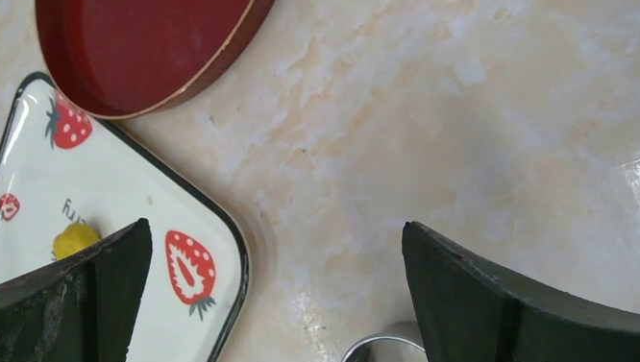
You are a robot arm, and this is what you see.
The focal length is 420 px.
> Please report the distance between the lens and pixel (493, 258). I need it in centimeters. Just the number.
21.1
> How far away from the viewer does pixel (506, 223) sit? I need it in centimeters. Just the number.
21.0
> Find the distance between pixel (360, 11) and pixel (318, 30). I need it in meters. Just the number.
0.029
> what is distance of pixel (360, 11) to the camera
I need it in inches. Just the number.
9.9
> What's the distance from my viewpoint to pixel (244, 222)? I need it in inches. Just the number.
11.1
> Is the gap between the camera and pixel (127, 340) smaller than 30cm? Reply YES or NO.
YES
